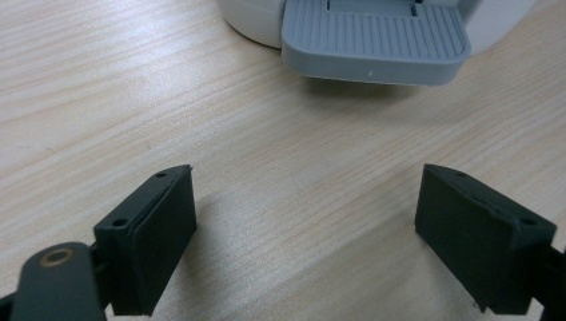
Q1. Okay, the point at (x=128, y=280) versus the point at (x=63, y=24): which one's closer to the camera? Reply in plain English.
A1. Of the point at (x=63, y=24) and the point at (x=128, y=280), the one nearer the lens is the point at (x=128, y=280).

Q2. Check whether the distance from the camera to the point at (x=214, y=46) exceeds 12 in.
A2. no

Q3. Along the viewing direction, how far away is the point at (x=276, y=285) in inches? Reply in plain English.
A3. The picture puts the point at (x=276, y=285) at a depth of 4.0 in.

